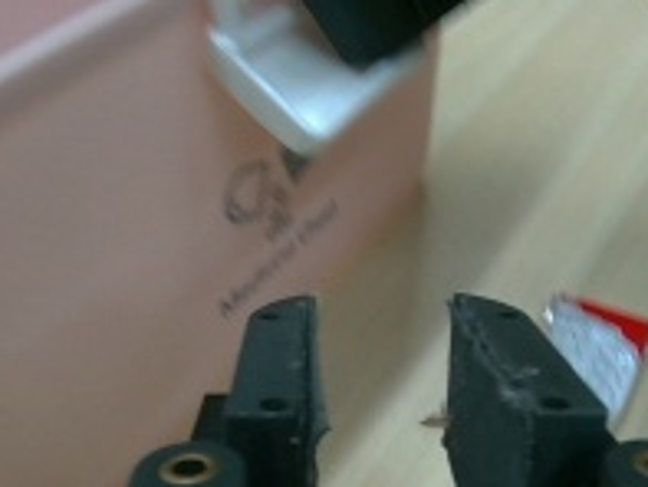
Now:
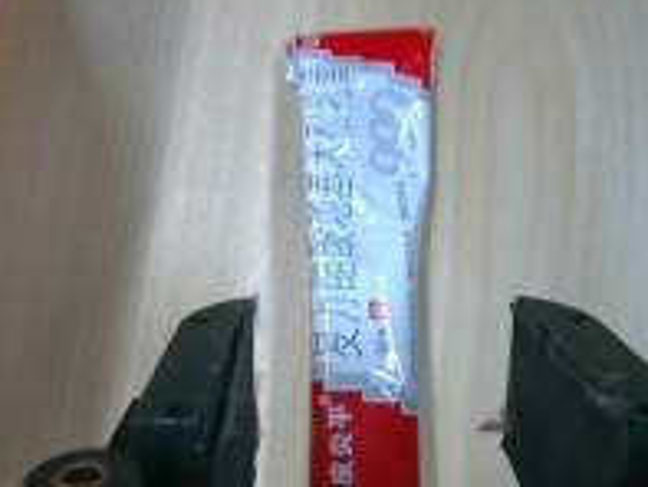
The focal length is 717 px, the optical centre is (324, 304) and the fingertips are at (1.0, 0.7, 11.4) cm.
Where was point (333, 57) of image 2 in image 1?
[582, 312]
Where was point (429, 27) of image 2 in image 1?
out of view
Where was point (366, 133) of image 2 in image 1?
[589, 361]
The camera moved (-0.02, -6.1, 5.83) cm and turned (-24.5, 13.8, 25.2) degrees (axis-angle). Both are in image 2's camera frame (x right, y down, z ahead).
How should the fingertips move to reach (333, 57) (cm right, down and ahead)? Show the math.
Match in image 1: (582, 312)
Lens distortion: small
Without the rotation = (582, 312) rotated by (24.5, -13.8, -25.2) degrees = (328, -80)
Parallax in y = -80 - 57 = -137 px
Pixels from centre = -80 - 304 = -384 px
Depth = (focal length * move down - pixels from centre * move ahead) / parallax = (717 * (-6.1) - (-384) * 5.83) / (-137) = (-4373.7 - (-2238.72)) / (-137) = -2134.98 / (-137) = 15.6 cm
Right of the camera = (x - centre x) * depth / focal length = (333 - 324) * 15.6 / 717 = 0.2 cm
Down from the camera = (y - centre y) * depth / focal length = (57 - 304) * 15.6 / 717 = -5.4 cm
From the fingertips = (right, down, depth) - fingertips = (0.2, -5.4, 15.6) - (1.0, 0.7, 11.4) = (-0.8, -6.1, 4.2) cm
Would closing now pinch that exact spot? no
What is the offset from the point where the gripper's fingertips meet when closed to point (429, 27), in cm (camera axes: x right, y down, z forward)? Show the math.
Match in image 1: out of view, so can't triangulate
Estimated depth: about 16.2 cm
Right of the camera = (x - centre x) * depth / focal length = (429 - 324) * 16.2 / 717 = 2.4 cm
Down from the camera = (y - centre y) * depth / focal length = (27 - 304) * 16.2 / 717 = -6.3 cm
From the fingertips = (right, down, depth) - fingertips = (2.4, -6.3, 16.2) - (1.0, 0.7, 11.4) = (1.4, -7.0, 4.8) cm
Would closing now pinch that exact spot? no
